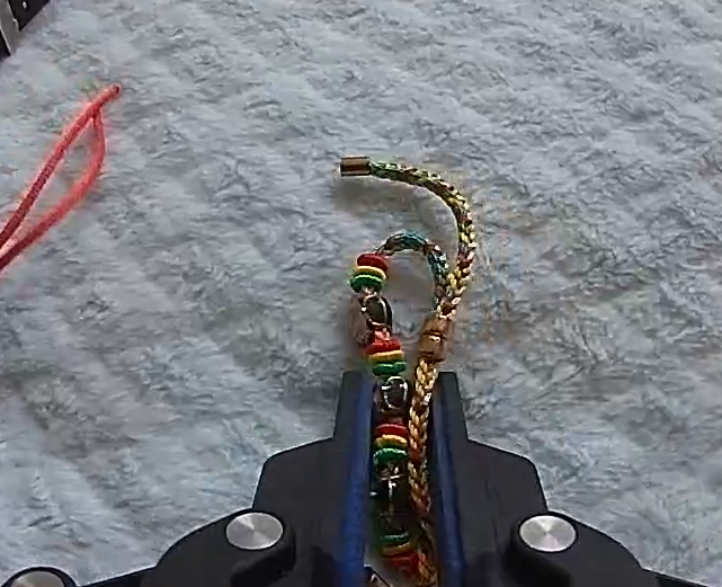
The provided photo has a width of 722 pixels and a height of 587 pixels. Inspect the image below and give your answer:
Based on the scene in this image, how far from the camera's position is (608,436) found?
11.6cm

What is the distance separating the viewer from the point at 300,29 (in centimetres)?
16.4

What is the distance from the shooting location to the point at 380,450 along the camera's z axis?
111 mm

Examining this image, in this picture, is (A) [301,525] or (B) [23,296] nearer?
(A) [301,525]

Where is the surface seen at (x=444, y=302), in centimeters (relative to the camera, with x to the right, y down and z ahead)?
(1.5, 0.2, 12.6)

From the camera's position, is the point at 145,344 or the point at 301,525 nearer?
the point at 301,525

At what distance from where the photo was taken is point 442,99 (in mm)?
151

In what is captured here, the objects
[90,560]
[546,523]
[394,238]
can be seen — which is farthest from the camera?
[394,238]

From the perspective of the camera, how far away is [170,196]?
0.144m

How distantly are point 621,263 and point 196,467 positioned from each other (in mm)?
89

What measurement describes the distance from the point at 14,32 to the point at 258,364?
128 millimetres

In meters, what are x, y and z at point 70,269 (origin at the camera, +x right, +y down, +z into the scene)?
(-0.062, -0.004, 0.138)

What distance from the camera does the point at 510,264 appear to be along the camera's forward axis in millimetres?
132

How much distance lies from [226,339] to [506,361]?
0.052 meters

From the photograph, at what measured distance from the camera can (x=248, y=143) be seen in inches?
5.86

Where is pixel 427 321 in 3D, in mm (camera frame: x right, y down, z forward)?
(12, 5, 126)

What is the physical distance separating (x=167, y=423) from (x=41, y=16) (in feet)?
0.437

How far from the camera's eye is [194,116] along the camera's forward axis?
15.4cm

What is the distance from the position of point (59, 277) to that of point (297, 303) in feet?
0.173

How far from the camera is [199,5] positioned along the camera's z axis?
17.1 centimetres

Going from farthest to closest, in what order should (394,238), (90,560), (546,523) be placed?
1. (394,238)
2. (90,560)
3. (546,523)

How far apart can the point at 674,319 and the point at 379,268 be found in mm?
58

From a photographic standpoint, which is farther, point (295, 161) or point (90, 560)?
point (295, 161)
